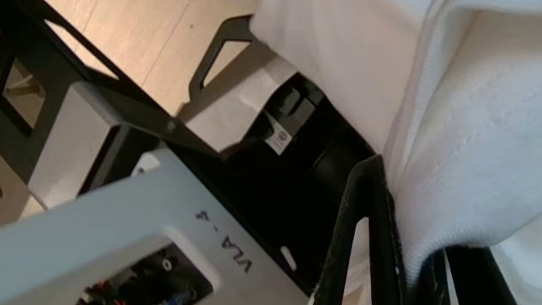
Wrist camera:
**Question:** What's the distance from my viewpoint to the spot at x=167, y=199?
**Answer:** Depth: 0.43 meters.

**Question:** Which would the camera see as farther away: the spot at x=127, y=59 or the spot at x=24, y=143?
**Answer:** The spot at x=127, y=59, I'd say.

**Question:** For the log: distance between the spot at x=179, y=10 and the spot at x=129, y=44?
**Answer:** Around 0.22 meters.

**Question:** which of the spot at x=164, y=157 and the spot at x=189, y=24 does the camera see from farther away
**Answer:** Probably the spot at x=189, y=24.

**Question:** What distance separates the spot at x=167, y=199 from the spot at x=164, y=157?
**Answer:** My estimate is 0.05 meters.

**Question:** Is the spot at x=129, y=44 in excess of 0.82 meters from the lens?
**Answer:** yes

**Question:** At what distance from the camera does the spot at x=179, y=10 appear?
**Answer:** Estimated at 1.28 meters.

